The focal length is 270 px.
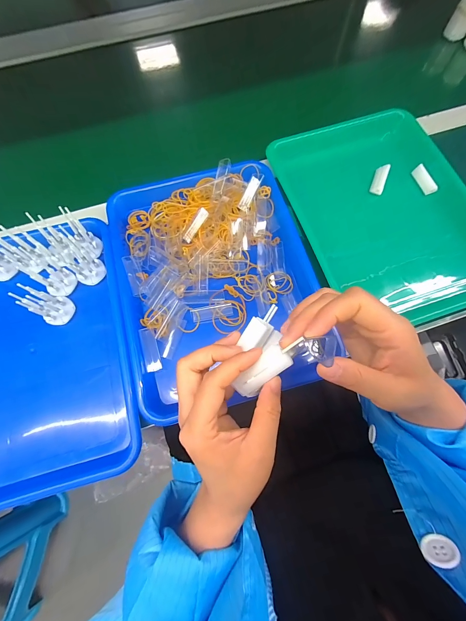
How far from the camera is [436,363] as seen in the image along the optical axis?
0.561 metres

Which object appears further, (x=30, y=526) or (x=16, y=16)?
(x=16, y=16)

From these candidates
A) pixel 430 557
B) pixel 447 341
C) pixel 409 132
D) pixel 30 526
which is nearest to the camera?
pixel 430 557

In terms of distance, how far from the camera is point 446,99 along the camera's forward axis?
610 mm

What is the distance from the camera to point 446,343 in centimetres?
60.1

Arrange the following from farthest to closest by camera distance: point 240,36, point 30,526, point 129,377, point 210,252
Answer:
point 240,36
point 30,526
point 210,252
point 129,377

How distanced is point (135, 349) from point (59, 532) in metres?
1.038

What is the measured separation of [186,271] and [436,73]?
743 mm

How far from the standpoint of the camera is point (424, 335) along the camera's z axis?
0.571 m

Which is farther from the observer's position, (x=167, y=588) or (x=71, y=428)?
(x=71, y=428)

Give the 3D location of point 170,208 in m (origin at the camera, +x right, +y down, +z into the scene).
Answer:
(-0.095, -0.155, 0.401)

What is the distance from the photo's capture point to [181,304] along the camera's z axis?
0.356 m

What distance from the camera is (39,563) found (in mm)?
843

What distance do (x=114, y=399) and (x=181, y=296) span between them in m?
0.152

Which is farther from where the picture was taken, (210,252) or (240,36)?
(240,36)

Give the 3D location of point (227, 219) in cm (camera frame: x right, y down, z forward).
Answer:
(-0.8, -13.1, 38.1)

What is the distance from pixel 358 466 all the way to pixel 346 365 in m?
0.246

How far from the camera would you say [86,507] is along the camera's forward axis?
922 mm

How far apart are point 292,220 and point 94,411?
1.161 ft

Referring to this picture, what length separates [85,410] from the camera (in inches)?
12.57

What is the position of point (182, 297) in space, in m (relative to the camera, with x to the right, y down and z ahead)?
(-0.069, -0.018, 0.358)

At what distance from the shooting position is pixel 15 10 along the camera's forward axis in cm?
98.0

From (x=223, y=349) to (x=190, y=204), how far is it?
267 mm
